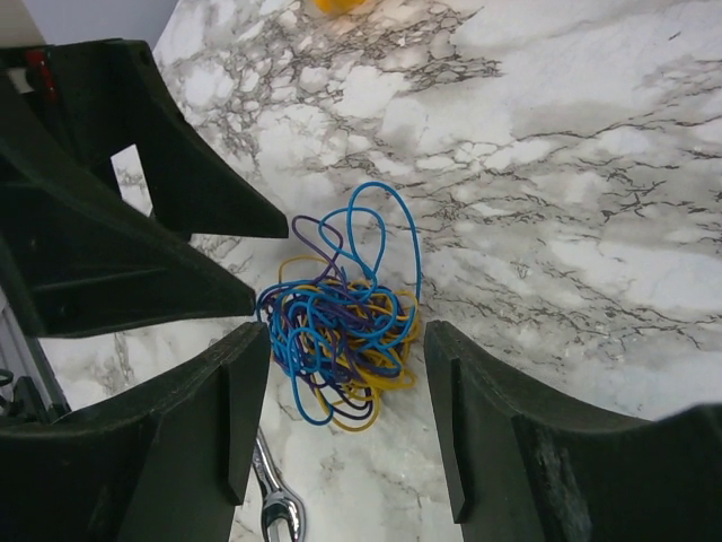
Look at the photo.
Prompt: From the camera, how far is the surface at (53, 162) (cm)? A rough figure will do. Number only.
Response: 15

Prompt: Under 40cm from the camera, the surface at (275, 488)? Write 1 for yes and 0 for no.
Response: 1

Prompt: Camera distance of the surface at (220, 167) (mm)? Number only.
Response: 226

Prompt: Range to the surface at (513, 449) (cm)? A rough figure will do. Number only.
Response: 6

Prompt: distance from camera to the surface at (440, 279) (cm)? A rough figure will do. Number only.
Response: 23

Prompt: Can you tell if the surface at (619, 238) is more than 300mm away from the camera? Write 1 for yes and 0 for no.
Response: 0

